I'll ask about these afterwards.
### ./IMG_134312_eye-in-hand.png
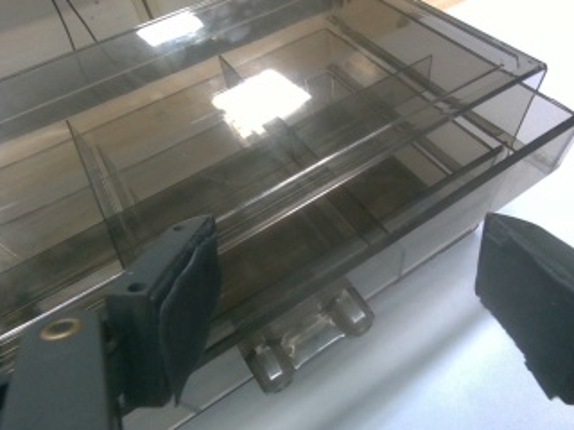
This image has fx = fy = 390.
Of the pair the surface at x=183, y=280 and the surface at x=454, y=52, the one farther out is the surface at x=454, y=52.
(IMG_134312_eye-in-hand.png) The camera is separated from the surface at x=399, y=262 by 12.1 centimeters.
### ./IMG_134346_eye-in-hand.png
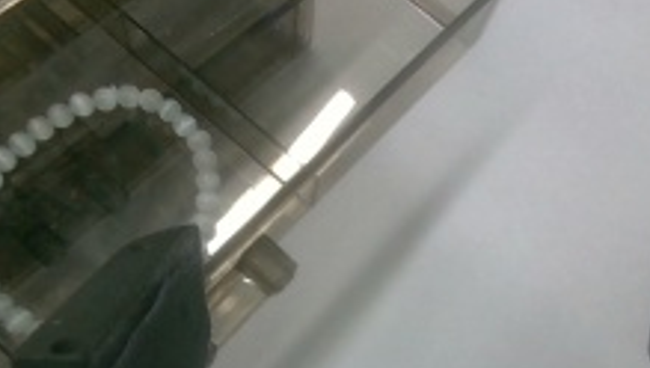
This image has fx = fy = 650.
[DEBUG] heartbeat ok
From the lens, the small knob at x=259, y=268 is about 14.1 centimeters away.
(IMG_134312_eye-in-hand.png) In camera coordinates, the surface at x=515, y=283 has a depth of 7.9 centimeters.
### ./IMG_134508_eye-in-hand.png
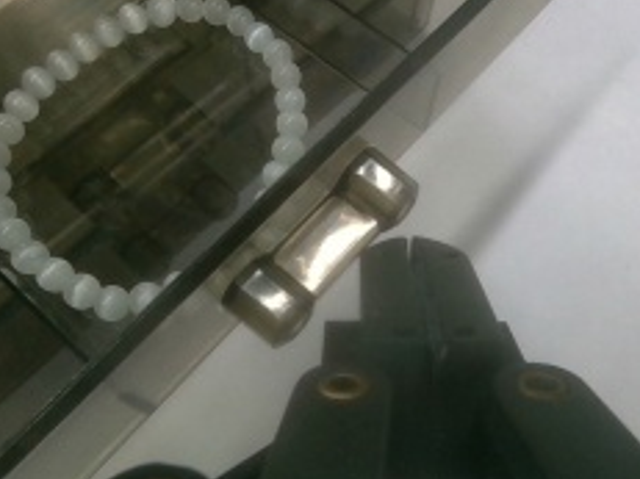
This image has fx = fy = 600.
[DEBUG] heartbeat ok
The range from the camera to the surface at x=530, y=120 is 20.7 centimeters.
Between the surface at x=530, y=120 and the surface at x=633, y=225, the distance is 5.0 centimeters.
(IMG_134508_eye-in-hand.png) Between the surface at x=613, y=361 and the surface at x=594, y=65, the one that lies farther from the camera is the surface at x=594, y=65.
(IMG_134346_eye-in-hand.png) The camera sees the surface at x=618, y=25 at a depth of 29.7 centimeters.
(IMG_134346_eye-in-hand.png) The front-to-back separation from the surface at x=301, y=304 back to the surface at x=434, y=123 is 3.9 centimeters.
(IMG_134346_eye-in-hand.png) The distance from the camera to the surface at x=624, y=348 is 22.7 centimeters.
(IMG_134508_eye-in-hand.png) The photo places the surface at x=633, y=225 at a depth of 19.2 centimeters.
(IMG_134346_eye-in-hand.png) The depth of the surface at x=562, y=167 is 25.9 centimeters.
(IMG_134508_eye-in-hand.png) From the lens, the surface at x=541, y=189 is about 19.7 centimeters away.
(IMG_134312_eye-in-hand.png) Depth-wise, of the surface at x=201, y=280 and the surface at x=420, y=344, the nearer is the surface at x=201, y=280.
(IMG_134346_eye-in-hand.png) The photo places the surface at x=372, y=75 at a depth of 27.1 centimeters.
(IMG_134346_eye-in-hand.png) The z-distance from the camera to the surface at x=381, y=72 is 27.2 centimeters.
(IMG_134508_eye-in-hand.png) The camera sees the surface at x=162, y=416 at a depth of 16.7 centimeters.
